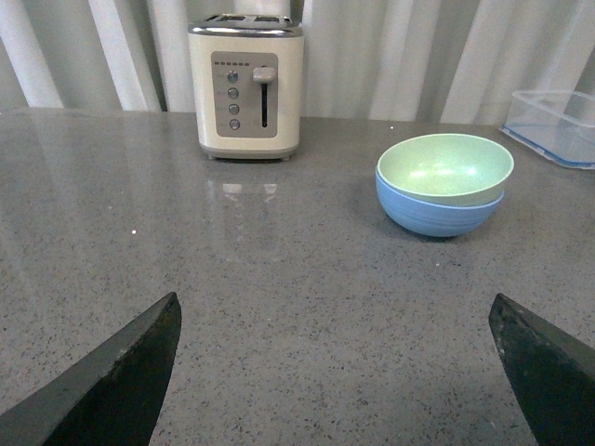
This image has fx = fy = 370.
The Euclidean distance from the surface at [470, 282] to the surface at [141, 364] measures 33 cm.
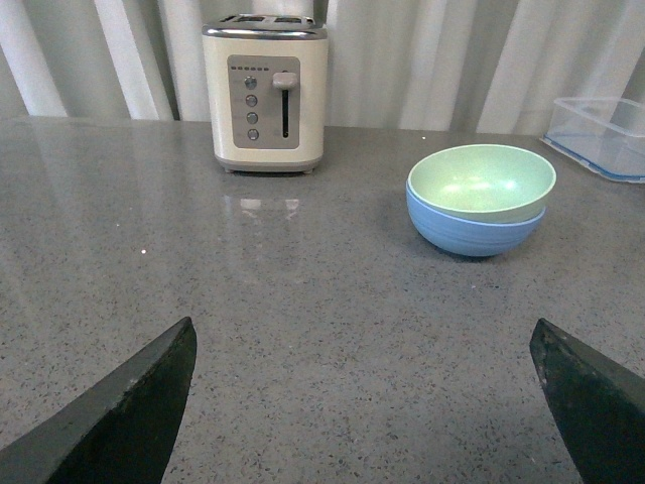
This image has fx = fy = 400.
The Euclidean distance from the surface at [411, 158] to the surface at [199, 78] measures 41 cm.
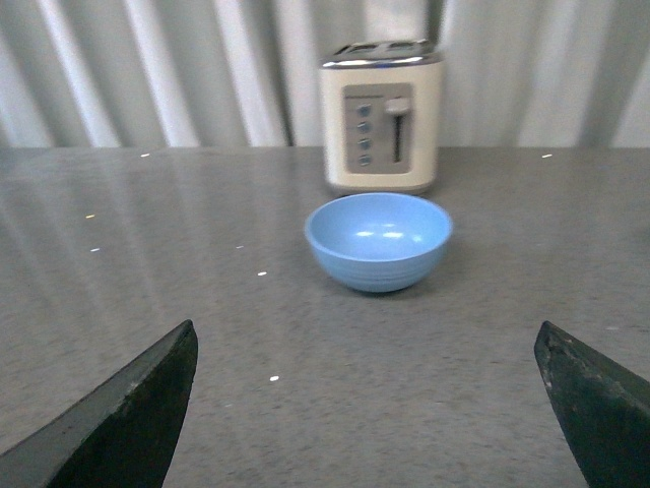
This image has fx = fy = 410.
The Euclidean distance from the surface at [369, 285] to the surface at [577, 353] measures 27 cm.
